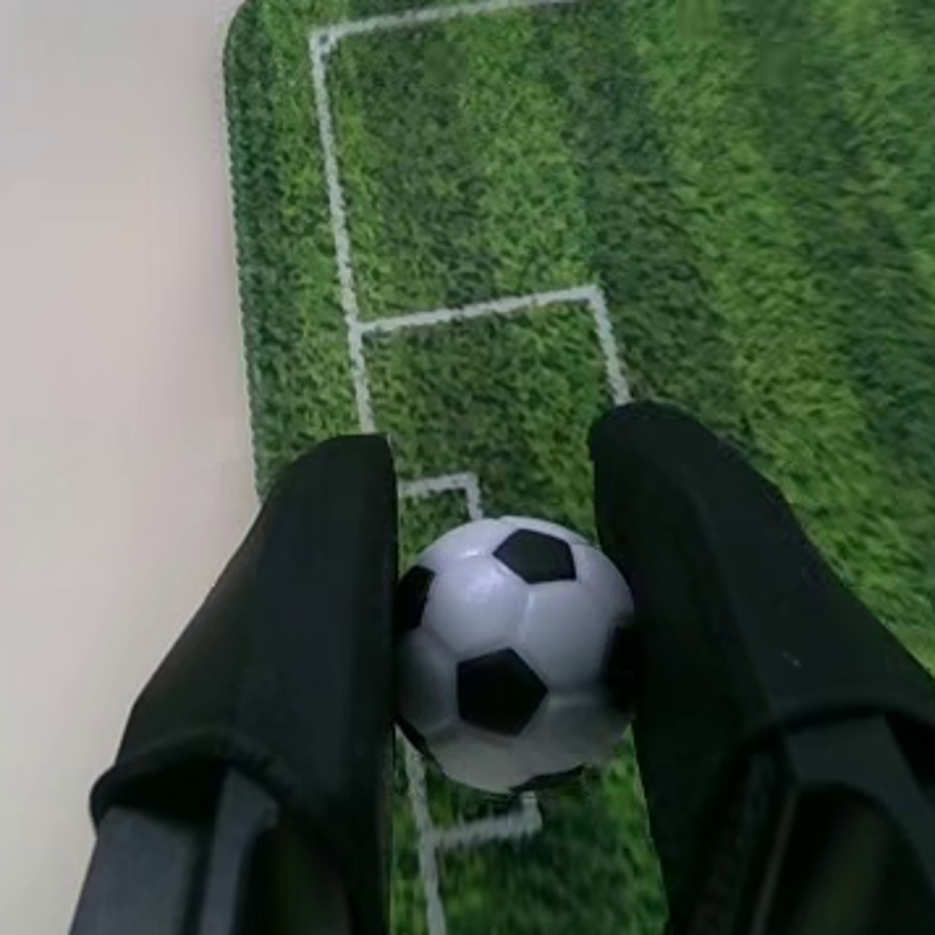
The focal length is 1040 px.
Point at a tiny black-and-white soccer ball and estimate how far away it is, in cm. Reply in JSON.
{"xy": [514, 658], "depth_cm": 7.8}
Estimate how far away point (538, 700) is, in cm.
7.7
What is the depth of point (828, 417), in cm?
12.0
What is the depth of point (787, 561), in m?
0.070
